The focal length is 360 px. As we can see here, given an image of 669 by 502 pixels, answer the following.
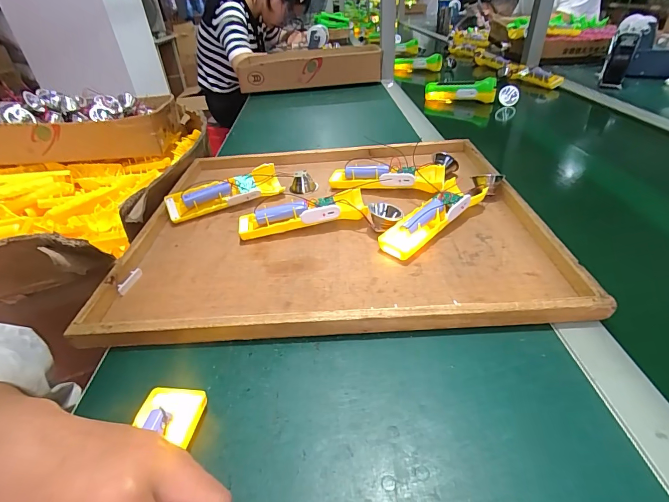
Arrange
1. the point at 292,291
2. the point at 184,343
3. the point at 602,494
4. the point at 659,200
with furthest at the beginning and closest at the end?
the point at 659,200
the point at 292,291
the point at 184,343
the point at 602,494

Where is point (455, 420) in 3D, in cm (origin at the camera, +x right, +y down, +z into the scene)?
(8.8, 12.3, 26.1)

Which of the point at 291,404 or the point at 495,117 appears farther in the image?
the point at 495,117

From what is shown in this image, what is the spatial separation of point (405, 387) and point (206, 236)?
318mm

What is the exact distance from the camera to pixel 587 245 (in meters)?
1.19

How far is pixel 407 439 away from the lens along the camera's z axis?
0.826 ft

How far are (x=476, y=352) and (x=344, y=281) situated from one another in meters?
0.14

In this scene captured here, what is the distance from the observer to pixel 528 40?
1013 mm

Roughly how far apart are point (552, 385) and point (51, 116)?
88.2 centimetres

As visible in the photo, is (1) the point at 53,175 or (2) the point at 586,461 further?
(1) the point at 53,175

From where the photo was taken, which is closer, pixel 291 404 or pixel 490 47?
pixel 291 404

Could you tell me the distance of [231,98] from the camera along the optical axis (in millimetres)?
1504

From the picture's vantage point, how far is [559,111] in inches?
37.46

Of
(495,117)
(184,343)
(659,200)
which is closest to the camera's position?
(184,343)

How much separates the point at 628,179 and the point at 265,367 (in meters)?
1.17

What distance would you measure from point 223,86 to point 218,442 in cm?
150.3

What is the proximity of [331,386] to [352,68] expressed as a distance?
0.96 m

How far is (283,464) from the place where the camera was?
244 mm

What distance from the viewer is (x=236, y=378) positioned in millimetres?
300

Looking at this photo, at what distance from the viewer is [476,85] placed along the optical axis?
2.794ft

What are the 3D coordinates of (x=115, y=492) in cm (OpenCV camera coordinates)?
(-9.9, 10.9, 16.3)

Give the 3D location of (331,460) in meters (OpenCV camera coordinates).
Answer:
(-0.002, 0.142, 0.244)

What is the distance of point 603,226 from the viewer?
1.12 m
